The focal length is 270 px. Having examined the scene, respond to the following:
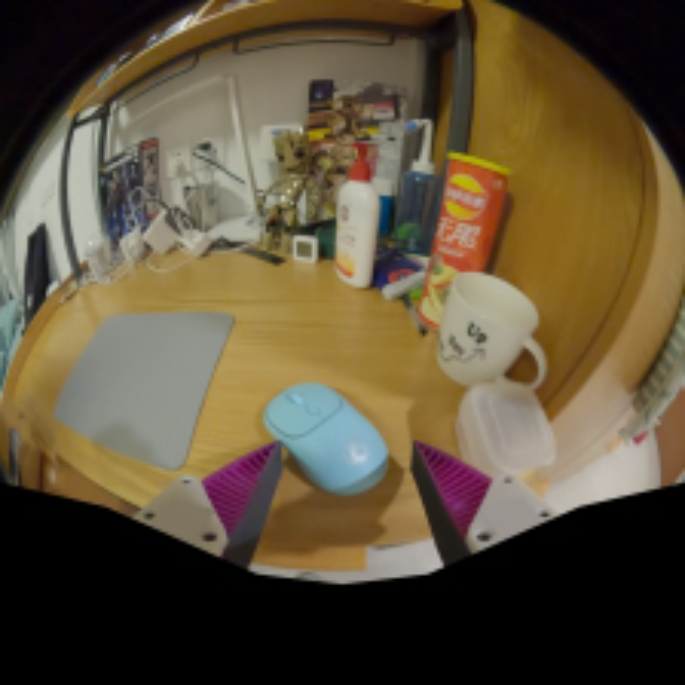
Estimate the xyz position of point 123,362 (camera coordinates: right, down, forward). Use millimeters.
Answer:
(-275, 26, 249)

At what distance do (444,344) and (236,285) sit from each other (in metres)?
0.303

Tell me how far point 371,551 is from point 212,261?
497 millimetres

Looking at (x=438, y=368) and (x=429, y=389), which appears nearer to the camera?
(x=429, y=389)

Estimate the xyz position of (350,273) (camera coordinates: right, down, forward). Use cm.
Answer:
(1.0, -9.5, 36.8)

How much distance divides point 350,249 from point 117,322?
0.378 meters

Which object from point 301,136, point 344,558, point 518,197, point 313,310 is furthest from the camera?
point 301,136

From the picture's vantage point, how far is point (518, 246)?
23.6 cm

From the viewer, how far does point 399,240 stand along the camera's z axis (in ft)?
1.518

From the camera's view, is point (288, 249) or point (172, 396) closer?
point (172, 396)

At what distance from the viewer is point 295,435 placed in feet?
0.602

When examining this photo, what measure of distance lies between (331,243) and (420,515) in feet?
1.333

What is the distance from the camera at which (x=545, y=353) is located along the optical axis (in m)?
0.201

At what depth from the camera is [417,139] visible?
405mm

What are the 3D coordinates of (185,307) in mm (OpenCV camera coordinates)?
(-227, -49, 335)

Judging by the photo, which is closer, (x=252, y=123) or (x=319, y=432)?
(x=319, y=432)

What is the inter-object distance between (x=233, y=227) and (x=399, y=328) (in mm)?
432

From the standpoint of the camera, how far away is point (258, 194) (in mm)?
491

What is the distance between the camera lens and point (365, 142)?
0.414m

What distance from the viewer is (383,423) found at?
224mm

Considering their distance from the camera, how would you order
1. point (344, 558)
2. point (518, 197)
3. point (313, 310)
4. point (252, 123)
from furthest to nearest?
point (252, 123) → point (313, 310) → point (518, 197) → point (344, 558)

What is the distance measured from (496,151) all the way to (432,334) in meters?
0.268

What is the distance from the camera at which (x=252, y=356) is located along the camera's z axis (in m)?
0.275
